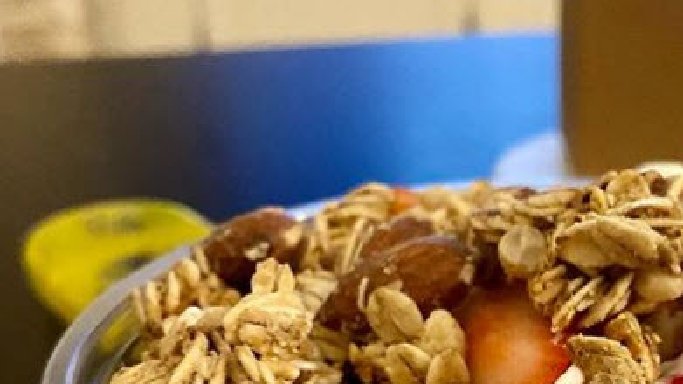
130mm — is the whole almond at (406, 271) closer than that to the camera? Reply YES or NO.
NO.
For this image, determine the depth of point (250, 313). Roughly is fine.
251mm from the camera.
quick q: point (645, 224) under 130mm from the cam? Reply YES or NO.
NO.
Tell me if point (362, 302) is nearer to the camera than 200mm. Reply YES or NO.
NO.
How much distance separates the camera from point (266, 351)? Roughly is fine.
Its depth is about 248mm.
